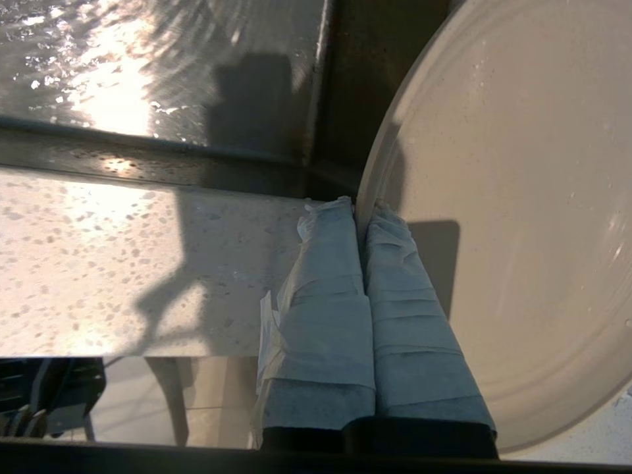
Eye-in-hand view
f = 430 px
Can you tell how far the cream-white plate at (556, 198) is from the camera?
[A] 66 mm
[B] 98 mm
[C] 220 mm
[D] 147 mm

D

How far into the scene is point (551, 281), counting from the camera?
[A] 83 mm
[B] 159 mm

B

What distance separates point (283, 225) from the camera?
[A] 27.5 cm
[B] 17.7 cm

A

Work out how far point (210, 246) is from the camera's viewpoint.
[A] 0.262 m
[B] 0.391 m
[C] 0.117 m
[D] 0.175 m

A

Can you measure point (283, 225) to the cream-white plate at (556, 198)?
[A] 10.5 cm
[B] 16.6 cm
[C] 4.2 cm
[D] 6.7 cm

B

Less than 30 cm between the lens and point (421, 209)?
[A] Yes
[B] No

A

